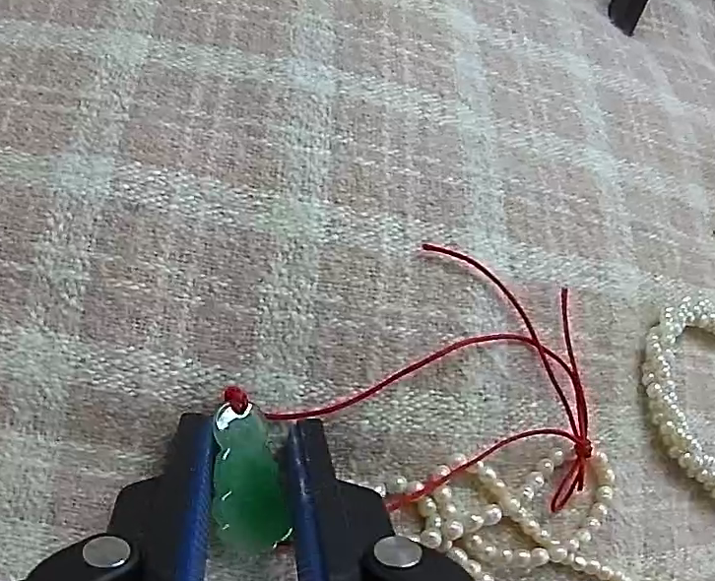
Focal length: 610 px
Question: Point to the green jade pendant. Don't guess: give null if it isn't shown.
Answer: column 248, row 493

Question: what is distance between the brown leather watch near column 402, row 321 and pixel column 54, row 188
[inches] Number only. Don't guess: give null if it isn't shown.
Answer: null

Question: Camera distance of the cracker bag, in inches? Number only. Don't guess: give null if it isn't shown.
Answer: null

